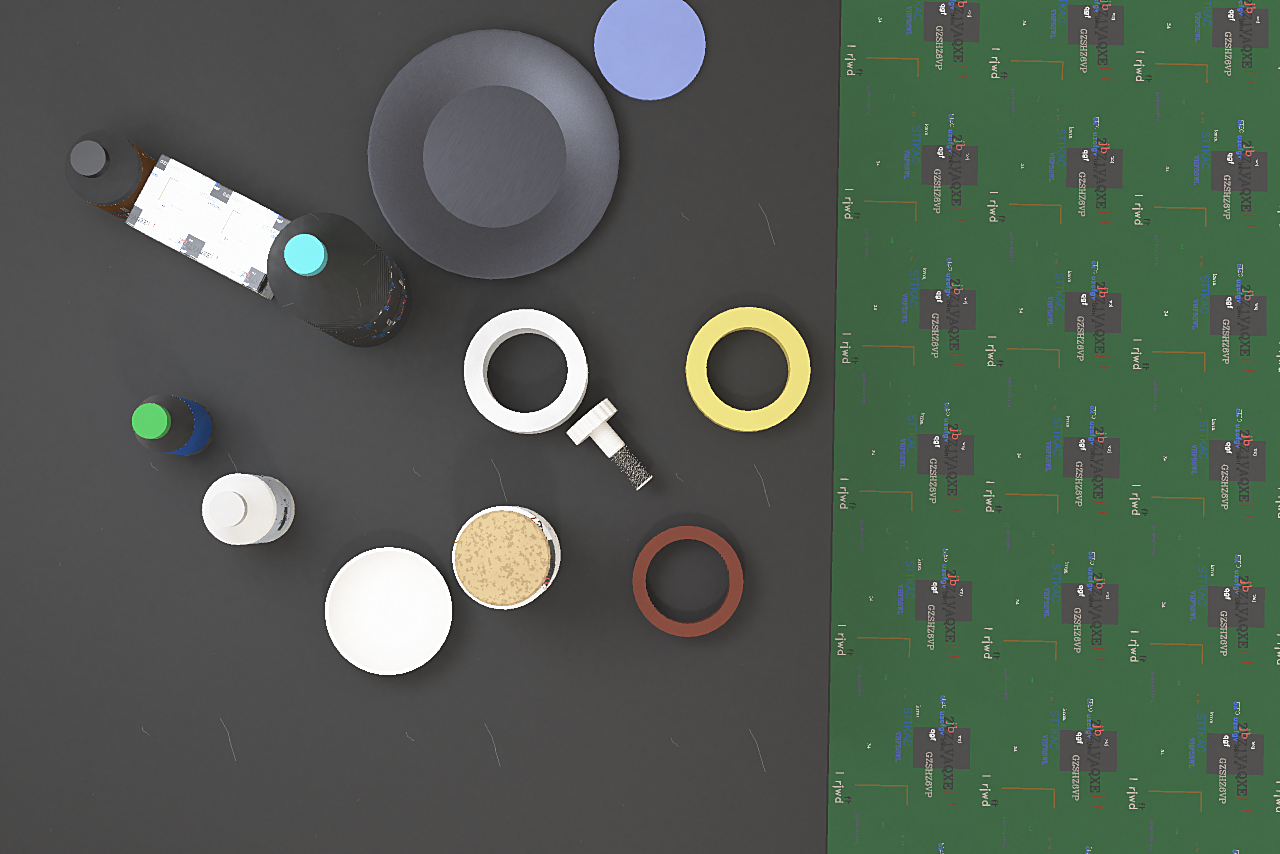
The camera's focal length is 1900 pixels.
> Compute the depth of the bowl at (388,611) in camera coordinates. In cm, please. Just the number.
172
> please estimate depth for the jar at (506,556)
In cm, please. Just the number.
160
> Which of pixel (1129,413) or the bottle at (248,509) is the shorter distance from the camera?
bottle at (248,509)
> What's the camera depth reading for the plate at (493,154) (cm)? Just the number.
174
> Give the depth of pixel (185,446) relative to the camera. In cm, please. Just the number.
166
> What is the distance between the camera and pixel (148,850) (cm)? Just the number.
172
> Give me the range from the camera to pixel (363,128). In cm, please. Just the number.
175
